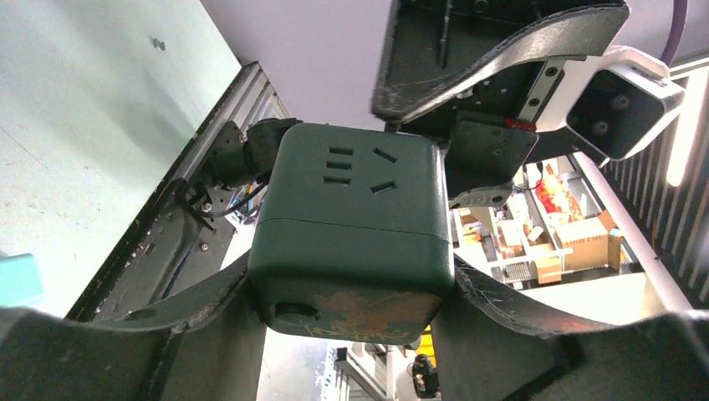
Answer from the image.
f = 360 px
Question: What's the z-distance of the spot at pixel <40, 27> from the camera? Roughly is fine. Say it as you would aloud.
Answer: thirty-six centimetres

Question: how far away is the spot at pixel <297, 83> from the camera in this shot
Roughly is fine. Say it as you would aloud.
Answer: seventy-nine centimetres

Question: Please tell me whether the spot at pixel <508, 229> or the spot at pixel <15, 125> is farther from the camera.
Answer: the spot at pixel <508, 229>

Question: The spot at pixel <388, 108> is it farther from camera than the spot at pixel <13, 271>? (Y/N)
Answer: N

